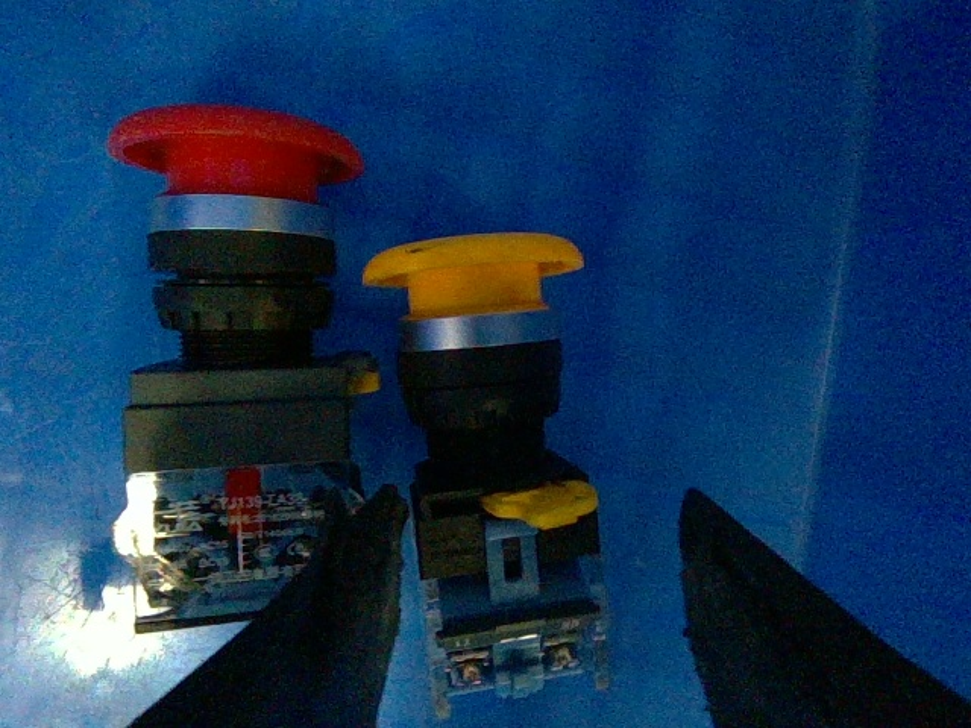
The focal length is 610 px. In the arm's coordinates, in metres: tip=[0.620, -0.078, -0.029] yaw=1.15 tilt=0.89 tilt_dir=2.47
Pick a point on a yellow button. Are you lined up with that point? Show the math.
Yellow button: pixel (478, 395)
Going straight down, the gripper lands at: (527, 508)
Offset right in the image ≈ -0.009 m
Offset up in the image ≈ 0.020 m
Image right, in the arm's axes = (cos(yaw), sin(yaw)) = (cos(1.15), sin(1.15)) = (0.408, 0.913)
Image up, in the arm's axes = (-sin(yaw), cos(yaw)) = (-0.913, 0.408)
Move = offset right × image right + offset up × image up = -0.009 × (0.408, 0.913) + 0.020 × (-0.913, 0.408) = (-0.022, 0.000) m
Goal = tip + move = (0.620, -0.078) + (-0.022, 0.000) = (0.598, -0.078) m
Length of the move = √((-0.022)² + 0.000²) = 0.022 m
Lined up (within 0.02 m)? 0.022 ≥ 0.02, so no
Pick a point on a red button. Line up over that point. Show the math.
Red button: pixel (235, 304)
Going straight down, the gripper lands at: (527, 508)
Offset right in the image ≈ -0.050 m
Offset up in the image ≈ 0.031 m
Image right, in the arm's axes = (cos(yaw), sin(yaw)) = (cos(1.15), sin(1.15)) = (0.408, 0.913)
Image up, in the arm's axes = (-sin(yaw), cos(yaw)) = (-0.913, 0.408)
Move = offset right × image right + offset up × image up = -0.050 × (0.408, 0.913) + 0.031 × (-0.913, 0.408) = (-0.049, -0.033) m
Goal = tip + move = (0.620, -0.078) + (-0.049, -0.033) = (0.571, -0.111) m
Length of the move = √((-0.049)² + (-0.033)²) = 0.059 m
Lined up before moving (within 0.02 m)? 0.059 ≥ 0.02, so no
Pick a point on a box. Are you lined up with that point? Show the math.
Box: pixel (729, 228)
Going straight down, the gripper lands at: (527, 508)
Offset right in the image ≈ 0.063 m
Offset up in the image ≈ 0.077 m
Image right, in the arm's axes = (cos(yaw), sin(yaw)) = (cos(1.15), sin(1.15)) = (0.408, 0.913)
Image up, in the arm's axes = (-sin(yaw), cos(yaw)) = (-0.913, 0.408)
Move = offset right × image right + offset up × image up = 0.063 × (0.408, 0.913) + 0.077 × (-0.913, 0.408) = (-0.045, 0.089) m
Goal = tip + move = (0.620, -0.078) + (-0.045, 0.089) = (0.575, 0.011) m
Length of the move = √((-0.045)² + 0.089²) = 0.100 m
Lined up (within 0.02 m)? 0.100 ≥ 0.02, so no
